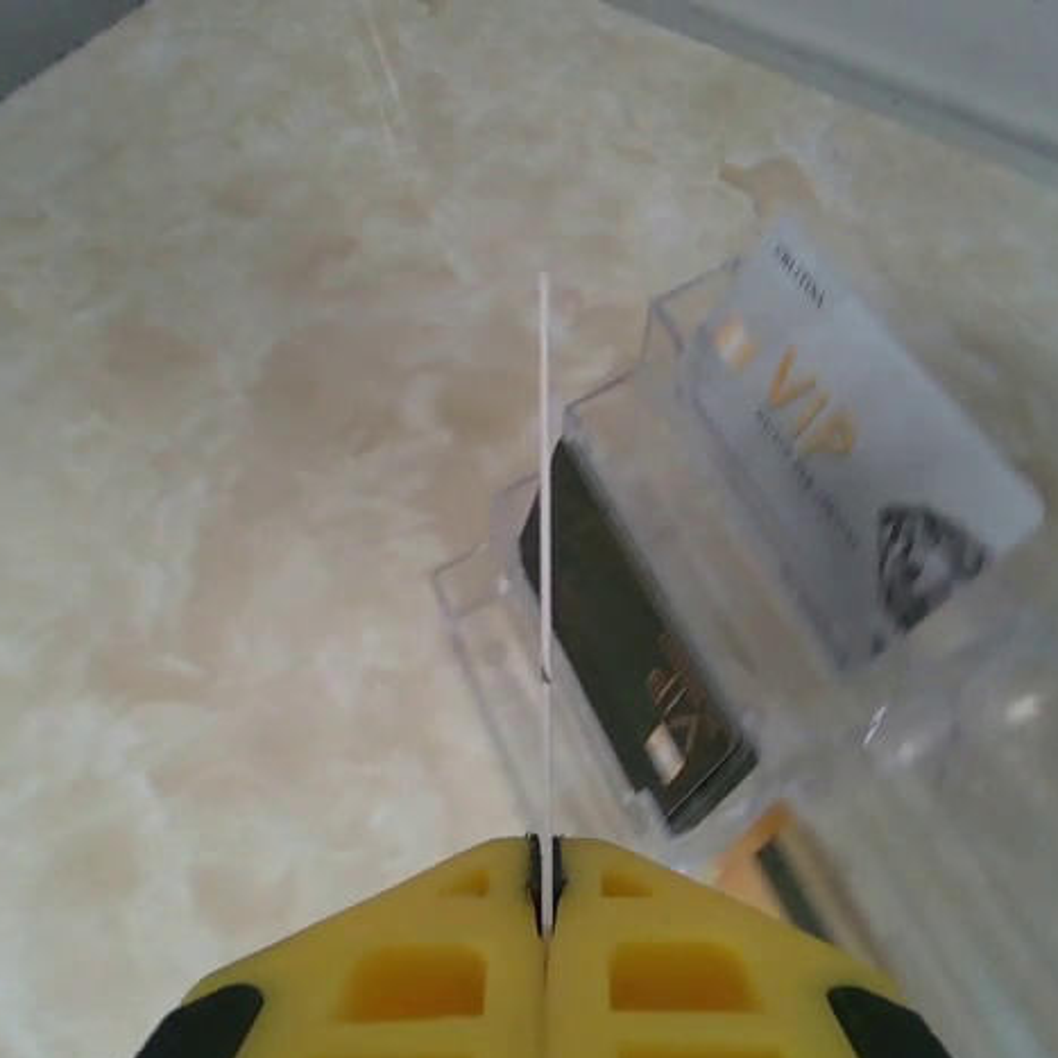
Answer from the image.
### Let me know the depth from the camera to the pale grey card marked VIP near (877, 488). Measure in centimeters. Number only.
17.2

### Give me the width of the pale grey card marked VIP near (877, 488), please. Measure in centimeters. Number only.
4.2

